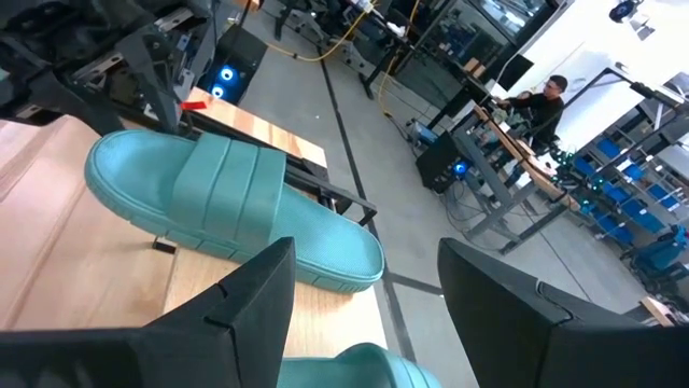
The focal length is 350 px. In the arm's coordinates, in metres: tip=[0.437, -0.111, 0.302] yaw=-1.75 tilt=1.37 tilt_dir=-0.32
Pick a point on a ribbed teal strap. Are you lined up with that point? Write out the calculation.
Ribbed teal strap: pixel (230, 178)
Spot straight below the gripper: below the image
Offset right in the image ≈ -0.041 m
Offset up in the image ≈ 0.135 m
Image right, in the arm's axes = (cos(yaw), sin(yaw)) = (cos(-1.75), sin(-1.75)) = (-0.178, -0.984)
Image up, in the arm's axes = (-sin(yaw), cos(yaw)) = (0.984, -0.178)
Move = offset right × image right + offset up × image up = -0.041 × (-0.178, -0.984) + 0.135 × (0.984, -0.178) = (0.140, 0.016) m
New position = tip + move = (0.437, -0.111) + (0.140, 0.016) = (0.577, -0.095) m
Length of the move = √(0.140² + 0.016²) = 0.141 m
Lined up (within 0.02 m)? 0.141 ≥ 0.02, so no
